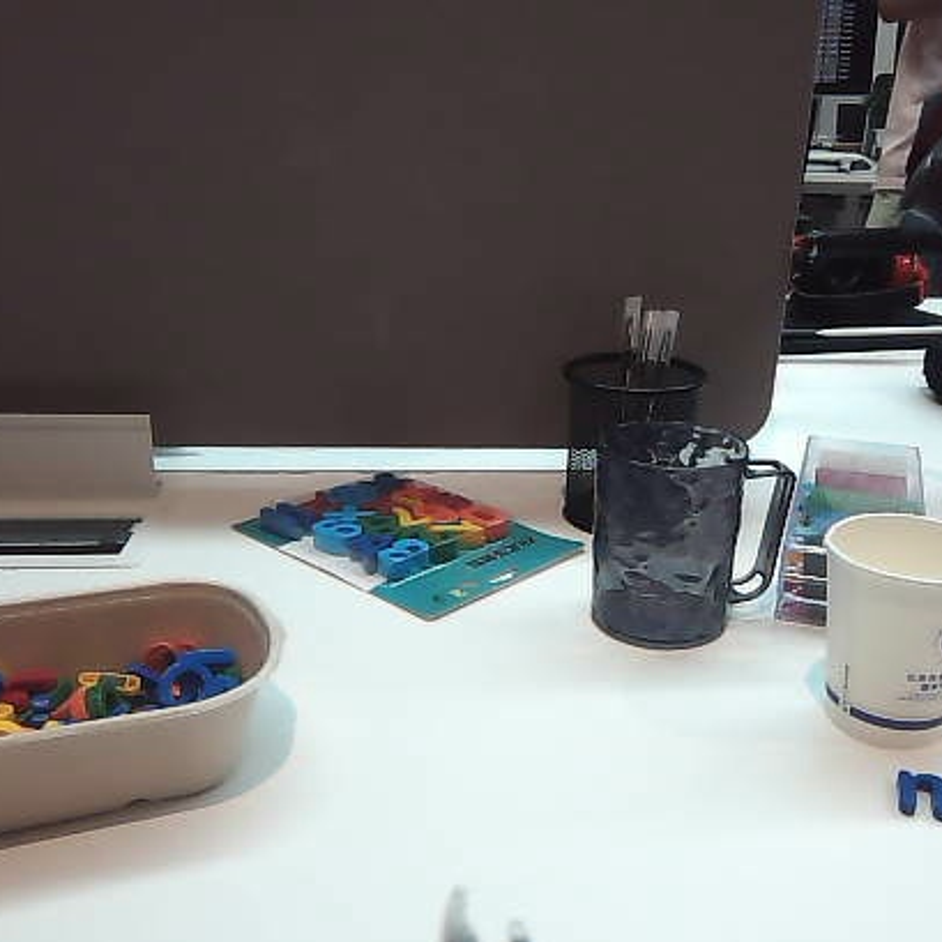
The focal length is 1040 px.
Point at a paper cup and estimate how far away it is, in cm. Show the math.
Location: (883, 620)
Edges: (917, 517), (917, 742)
Size in pixels = 742 − 517 = 225 px
Physical size ≈ 10.0 cm
Distance = focal length × physical size ÷ size in pixels = 1040 × 10.0 ÷ 225 = 46.2 cm
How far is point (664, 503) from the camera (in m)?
0.49
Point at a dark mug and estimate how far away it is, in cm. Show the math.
Location: (669, 489)
Edges: (686, 645), (697, 427)
Size in pixels = √((697 − 686)² + (645 − 427)²) = 218 px
Physical size ≈ 11.2 cm
Distance = focal length × physical size ÷ size in pixels = 1040 × 11.2 ÷ 218 = 53.4 cm
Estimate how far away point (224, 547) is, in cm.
61.4
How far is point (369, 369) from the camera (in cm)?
70.3
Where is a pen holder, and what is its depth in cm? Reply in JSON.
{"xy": [611, 392], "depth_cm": 62.6}
